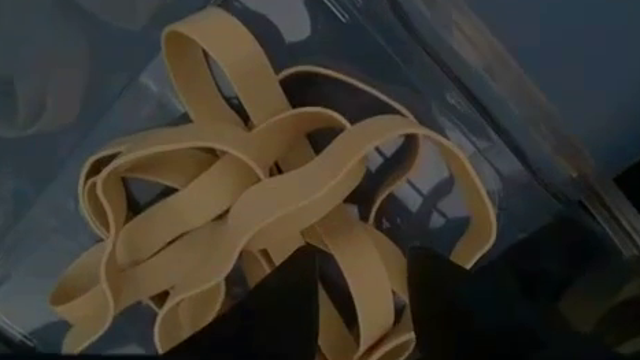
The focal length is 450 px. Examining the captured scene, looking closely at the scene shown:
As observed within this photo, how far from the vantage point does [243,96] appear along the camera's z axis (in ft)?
0.466

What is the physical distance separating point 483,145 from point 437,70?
0.109 ft

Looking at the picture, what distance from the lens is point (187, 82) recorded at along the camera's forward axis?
151 mm

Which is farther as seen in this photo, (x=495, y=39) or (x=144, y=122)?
(x=144, y=122)

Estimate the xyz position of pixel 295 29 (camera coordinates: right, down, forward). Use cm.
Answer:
(-0.8, -5.2, 15.5)

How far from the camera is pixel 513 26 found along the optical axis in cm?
15.0

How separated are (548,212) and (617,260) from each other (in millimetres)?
28

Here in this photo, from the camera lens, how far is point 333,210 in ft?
0.502

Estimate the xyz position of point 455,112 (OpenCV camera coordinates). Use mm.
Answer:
(49, -24, 162)

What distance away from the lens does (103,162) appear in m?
0.162

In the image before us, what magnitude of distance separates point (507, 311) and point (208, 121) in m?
0.114

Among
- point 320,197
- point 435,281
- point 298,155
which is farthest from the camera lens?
point 298,155

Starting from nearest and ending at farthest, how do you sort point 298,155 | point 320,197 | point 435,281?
point 435,281, point 320,197, point 298,155

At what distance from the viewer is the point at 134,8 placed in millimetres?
160

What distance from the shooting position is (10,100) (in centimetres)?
17.6

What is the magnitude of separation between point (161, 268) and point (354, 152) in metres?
0.083

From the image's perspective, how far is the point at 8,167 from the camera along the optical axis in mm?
187

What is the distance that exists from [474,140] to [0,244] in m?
0.210

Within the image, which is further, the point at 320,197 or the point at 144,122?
the point at 144,122

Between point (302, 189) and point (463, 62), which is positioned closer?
point (302, 189)

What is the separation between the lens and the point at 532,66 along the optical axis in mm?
154

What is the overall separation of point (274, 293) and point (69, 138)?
0.144 meters

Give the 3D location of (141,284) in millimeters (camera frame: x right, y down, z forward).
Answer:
(-65, 38, 163)
